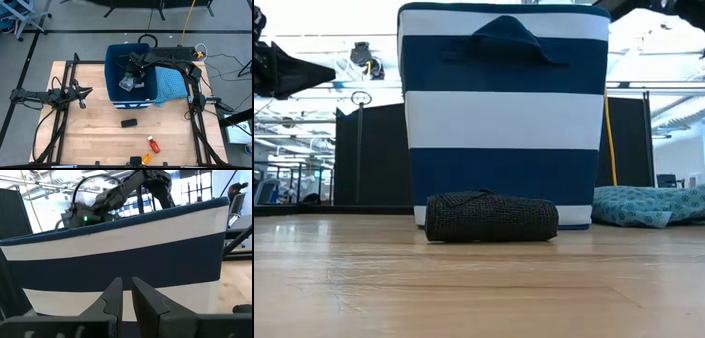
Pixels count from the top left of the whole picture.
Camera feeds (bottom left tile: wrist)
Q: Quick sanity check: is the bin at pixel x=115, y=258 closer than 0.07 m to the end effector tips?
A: No
